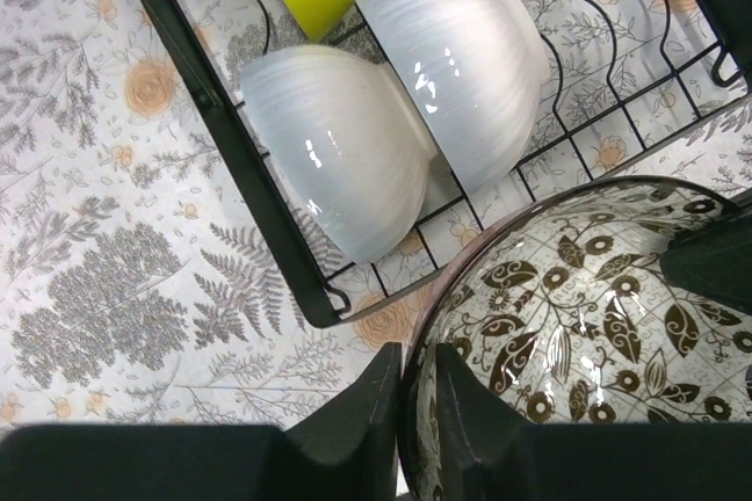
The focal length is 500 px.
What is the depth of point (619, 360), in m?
0.181
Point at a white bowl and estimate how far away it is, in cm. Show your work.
Position in the image: (333, 115)
Edges: (295, 46), (401, 240)
Size in pixels = √((401 - 295)² + (240 - 46)²) = 221 px
Actual size ≈ 10.4 cm
Distance from the camera = focal length × actual size / size in pixels = 500 × 10.4 / 221 = 23.5 cm
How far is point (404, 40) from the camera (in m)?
0.204
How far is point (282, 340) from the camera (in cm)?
34.7
